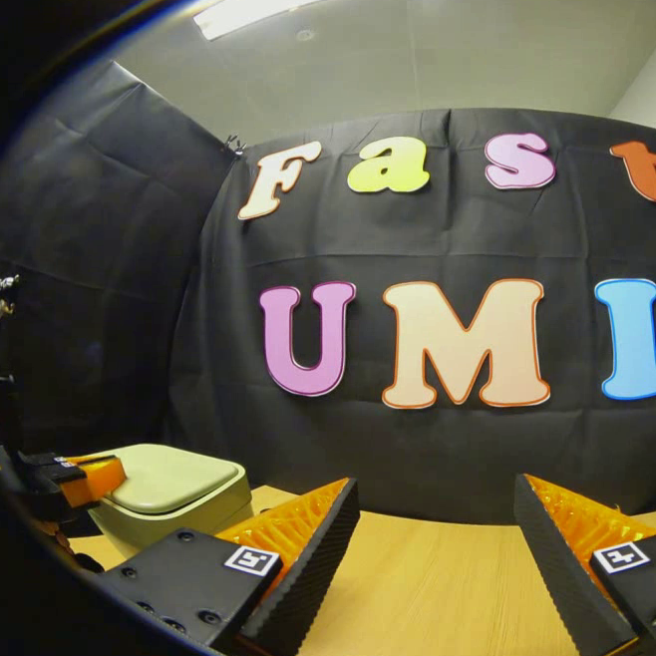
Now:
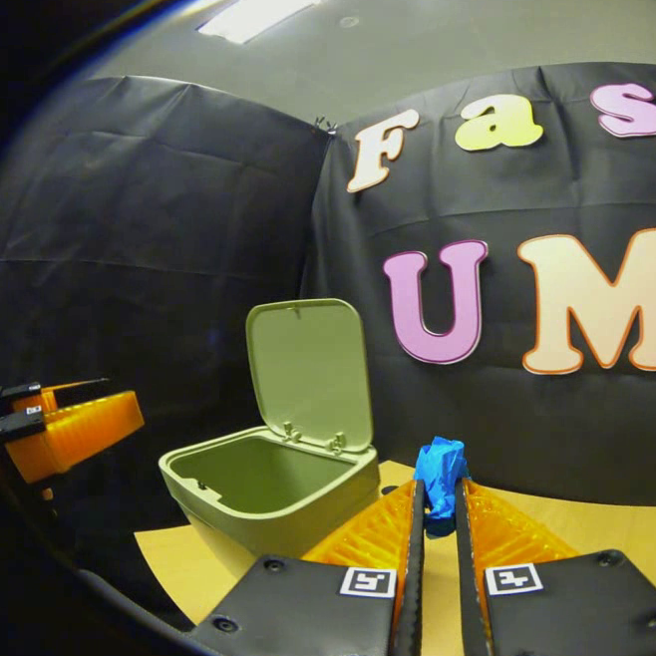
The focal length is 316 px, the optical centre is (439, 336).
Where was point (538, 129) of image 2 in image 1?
[425, 176]
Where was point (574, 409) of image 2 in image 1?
[432, 439]
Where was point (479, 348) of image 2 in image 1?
[342, 383]
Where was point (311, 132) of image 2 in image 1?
[220, 150]
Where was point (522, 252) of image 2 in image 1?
[387, 297]
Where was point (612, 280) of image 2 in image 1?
[466, 326]
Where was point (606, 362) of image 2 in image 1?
[458, 398]
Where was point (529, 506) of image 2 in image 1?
[403, 526]
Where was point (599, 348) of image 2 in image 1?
[451, 386]
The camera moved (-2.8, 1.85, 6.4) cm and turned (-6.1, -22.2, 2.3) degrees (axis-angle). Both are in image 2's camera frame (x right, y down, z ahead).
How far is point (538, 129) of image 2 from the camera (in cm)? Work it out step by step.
In image 1: (425, 176)
Lens distortion: too large to triangulate
Depth ≈ 60.6 cm
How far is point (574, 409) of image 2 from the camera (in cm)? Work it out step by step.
In image 1: (432, 439)
Lens distortion: too large to triangulate
Depth ≈ 59.4 cm
